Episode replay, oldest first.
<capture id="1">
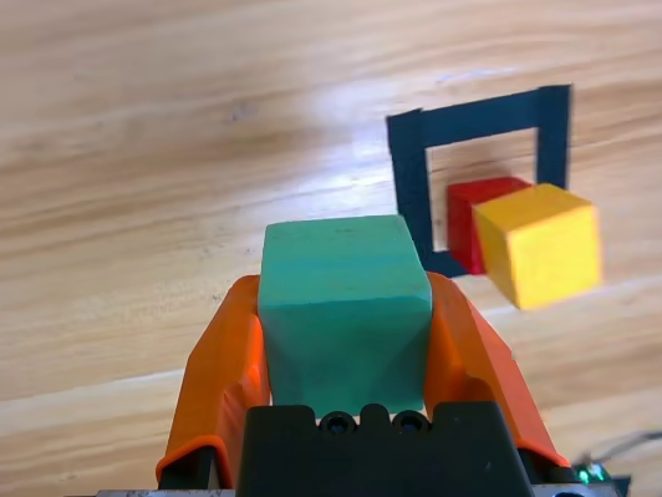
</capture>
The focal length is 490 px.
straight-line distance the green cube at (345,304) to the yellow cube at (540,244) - 13.3 cm.
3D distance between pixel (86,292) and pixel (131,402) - 8.1 cm.
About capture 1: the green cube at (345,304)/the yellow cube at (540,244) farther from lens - The yellow cube.
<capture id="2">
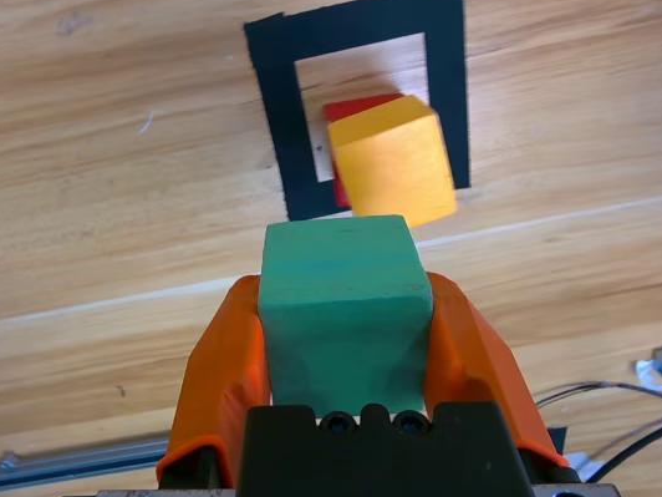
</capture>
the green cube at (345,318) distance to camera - 11.3 cm.
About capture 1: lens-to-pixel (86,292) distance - 27.7 cm.
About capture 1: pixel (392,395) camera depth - 12.6 cm.
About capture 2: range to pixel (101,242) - 27.2 cm.
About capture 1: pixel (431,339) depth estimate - 11.6 cm.
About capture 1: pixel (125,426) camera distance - 31.3 cm.
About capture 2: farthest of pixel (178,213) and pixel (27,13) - Pixel (178,213).
